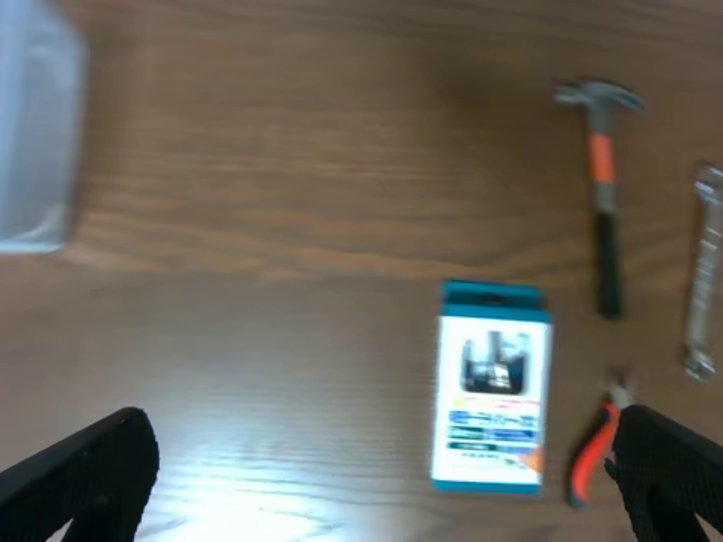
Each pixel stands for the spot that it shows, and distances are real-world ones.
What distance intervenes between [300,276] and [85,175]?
17.8 cm

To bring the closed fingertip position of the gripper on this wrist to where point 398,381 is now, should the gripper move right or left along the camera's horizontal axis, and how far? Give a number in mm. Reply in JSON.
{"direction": "right", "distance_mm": 26}

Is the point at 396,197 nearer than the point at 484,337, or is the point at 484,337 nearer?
the point at 484,337

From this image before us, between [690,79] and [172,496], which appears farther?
[690,79]

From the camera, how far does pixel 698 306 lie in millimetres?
373

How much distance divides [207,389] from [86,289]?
115mm

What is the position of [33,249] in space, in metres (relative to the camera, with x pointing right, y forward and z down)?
(-0.224, 0.338, -0.015)

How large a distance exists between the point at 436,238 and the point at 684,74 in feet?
0.801

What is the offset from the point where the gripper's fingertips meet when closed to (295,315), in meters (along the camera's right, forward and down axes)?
(-0.051, 0.273, -0.001)

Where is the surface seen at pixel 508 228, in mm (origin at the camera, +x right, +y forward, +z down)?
(114, 374, -33)

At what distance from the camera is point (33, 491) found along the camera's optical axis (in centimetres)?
6.5

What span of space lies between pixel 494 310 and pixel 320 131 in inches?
7.38

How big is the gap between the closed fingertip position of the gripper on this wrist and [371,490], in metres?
0.297

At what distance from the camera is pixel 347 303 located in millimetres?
369

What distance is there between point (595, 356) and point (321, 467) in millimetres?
225

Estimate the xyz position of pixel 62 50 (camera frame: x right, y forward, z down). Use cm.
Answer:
(-20.7, 34.1, -15.3)

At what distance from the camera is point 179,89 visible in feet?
1.224

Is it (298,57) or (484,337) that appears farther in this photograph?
(298,57)

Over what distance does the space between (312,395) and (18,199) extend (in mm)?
228

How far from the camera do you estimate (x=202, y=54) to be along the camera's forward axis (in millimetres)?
375

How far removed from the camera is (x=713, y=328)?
37.4cm

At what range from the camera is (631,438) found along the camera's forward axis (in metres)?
0.088

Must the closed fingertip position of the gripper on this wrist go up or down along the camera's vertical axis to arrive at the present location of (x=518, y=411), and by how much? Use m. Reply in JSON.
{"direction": "down", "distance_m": 0.066}

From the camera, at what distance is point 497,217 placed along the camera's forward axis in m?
0.374

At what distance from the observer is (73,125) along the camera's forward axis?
36.3cm
